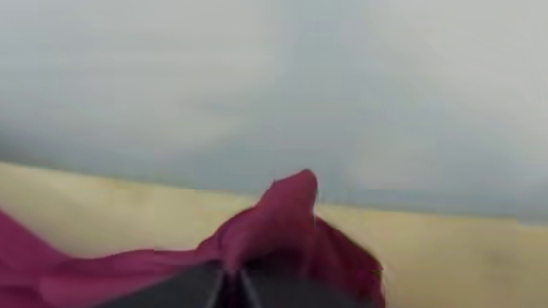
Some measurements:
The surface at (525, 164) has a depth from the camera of 353 millimeters.
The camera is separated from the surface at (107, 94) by 347 millimeters.
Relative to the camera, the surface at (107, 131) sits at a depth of 376 millimeters.
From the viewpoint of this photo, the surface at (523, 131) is 330 millimeters away.
